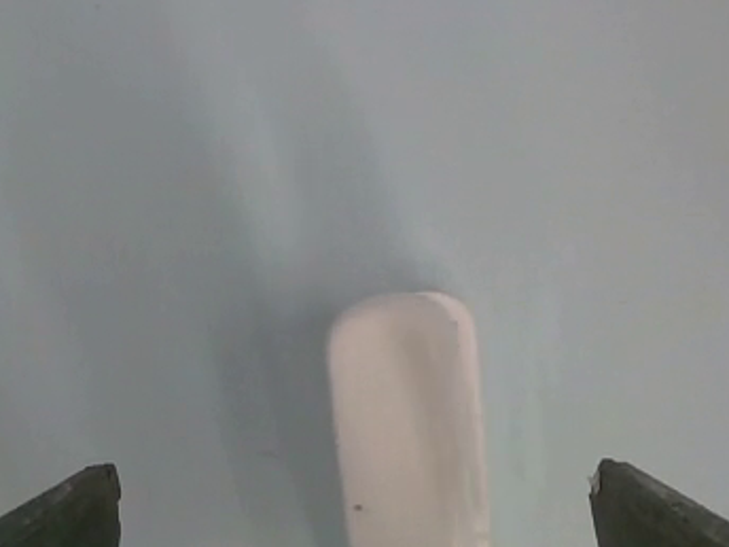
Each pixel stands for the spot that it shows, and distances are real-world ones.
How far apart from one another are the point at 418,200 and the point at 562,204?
3.7cm

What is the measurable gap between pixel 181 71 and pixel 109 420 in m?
0.103

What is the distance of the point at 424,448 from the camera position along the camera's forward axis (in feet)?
0.713

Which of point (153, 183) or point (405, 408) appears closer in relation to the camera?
point (405, 408)

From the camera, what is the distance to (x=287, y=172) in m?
0.231

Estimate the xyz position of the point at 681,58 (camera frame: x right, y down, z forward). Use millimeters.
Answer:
(78, -53, 208)

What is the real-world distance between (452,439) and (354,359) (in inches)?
1.32

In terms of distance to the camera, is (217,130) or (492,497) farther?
(217,130)

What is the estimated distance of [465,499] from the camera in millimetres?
215

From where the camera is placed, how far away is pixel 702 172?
20.5 cm

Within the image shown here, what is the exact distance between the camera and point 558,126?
214mm

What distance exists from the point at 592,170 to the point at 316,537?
12.2cm

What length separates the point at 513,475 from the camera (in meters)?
0.213

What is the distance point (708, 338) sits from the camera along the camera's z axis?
20.3 cm

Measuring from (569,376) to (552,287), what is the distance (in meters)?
0.023

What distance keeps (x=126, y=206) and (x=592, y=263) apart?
13.2cm

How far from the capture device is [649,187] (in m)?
0.208

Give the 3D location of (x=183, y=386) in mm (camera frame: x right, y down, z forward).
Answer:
(-52, 33, 236)

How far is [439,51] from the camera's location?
222mm

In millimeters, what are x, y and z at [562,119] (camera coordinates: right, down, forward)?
(50, -39, 214)
